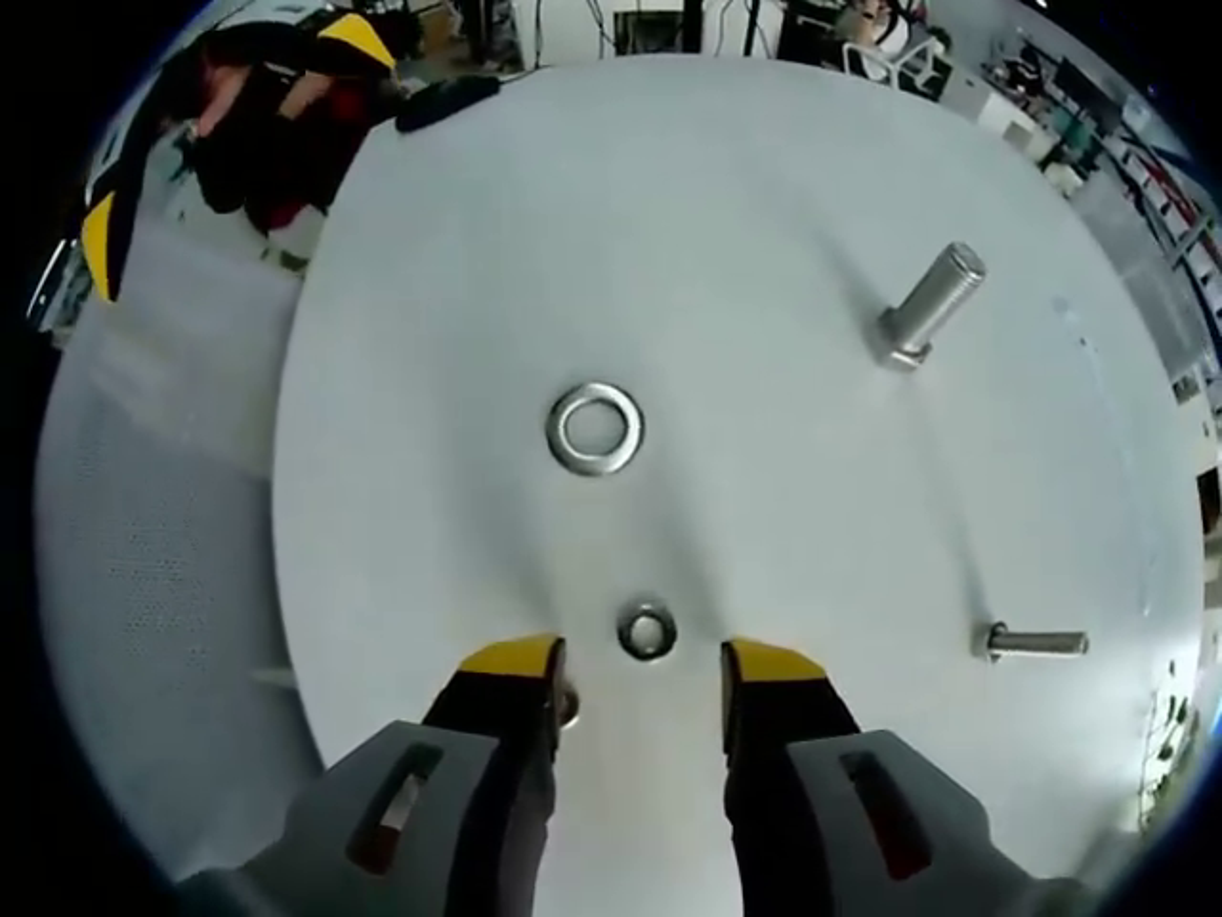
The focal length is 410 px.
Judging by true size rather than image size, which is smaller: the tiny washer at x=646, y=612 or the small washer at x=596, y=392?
tiny washer
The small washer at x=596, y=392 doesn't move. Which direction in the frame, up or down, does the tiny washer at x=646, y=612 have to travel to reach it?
up
